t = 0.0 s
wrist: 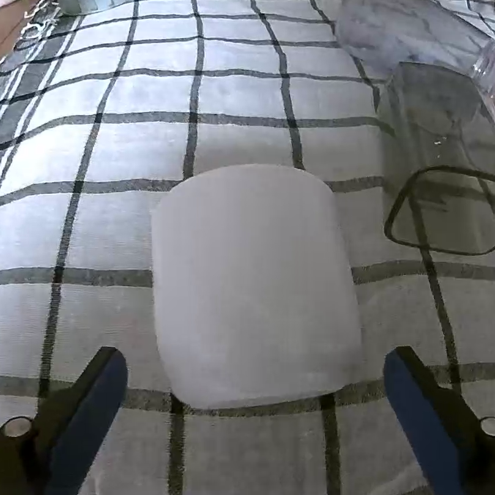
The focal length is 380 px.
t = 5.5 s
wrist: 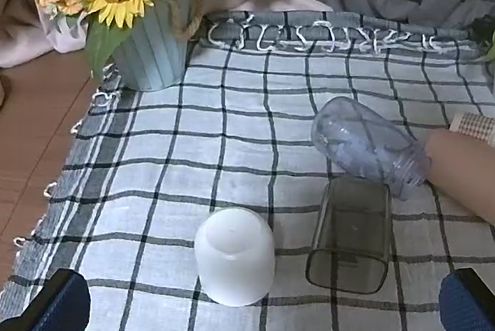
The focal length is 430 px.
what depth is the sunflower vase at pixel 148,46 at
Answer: 53 centimeters
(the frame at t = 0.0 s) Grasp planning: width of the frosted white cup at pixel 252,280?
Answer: 6 centimeters
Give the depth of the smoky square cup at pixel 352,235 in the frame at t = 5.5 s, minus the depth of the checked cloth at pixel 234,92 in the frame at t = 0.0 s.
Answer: 17 centimeters
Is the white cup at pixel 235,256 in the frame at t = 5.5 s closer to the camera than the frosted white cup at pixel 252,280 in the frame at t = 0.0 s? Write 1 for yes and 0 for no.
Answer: 0
